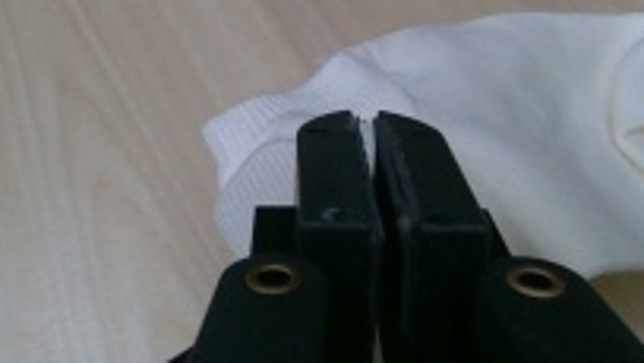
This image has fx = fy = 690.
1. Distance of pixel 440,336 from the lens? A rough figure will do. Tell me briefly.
8 centimetres or so.
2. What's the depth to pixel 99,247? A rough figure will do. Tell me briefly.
About 18 centimetres from the camera.
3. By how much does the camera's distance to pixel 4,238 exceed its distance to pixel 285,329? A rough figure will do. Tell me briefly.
About 12 centimetres further away.
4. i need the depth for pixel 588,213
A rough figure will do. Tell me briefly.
It's 13 centimetres away.
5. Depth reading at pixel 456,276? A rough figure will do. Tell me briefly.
About 7 centimetres from the camera.
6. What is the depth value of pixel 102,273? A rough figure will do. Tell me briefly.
I'd estimate 17 centimetres.
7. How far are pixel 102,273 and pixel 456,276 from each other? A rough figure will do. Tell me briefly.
~12 centimetres
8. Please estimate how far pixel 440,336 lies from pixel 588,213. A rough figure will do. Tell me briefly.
About 7 centimetres, straight-line.
